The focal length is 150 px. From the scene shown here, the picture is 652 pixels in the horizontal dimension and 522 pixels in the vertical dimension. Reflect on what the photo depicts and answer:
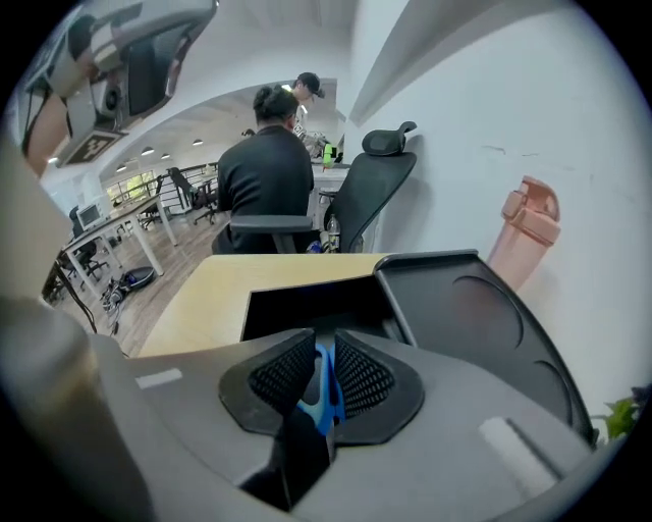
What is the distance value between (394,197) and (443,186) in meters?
0.392

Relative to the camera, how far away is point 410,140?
1.921ft

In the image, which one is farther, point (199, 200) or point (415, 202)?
point (199, 200)

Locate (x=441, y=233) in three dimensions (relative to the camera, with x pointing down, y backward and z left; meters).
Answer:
(-0.075, -0.458, -0.392)

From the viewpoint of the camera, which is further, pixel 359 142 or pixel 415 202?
pixel 359 142

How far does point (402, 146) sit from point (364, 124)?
1398 mm

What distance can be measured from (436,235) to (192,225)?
9.723 ft

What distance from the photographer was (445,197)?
0.422 m

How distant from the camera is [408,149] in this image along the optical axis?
61.8 centimetres

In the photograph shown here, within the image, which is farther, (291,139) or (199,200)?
(199,200)

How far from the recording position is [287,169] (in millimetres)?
515

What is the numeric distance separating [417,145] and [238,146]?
0.737 metres

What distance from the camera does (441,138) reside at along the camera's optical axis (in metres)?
0.381

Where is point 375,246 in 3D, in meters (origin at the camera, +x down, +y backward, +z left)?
(-0.072, -1.126, -0.357)

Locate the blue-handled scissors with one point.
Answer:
(324, 397)

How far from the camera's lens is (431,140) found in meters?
0.439

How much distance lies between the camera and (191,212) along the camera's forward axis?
2.366 meters

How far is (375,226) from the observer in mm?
1081

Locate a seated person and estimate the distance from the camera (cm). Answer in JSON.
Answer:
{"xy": [267, 168], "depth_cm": 47.3}
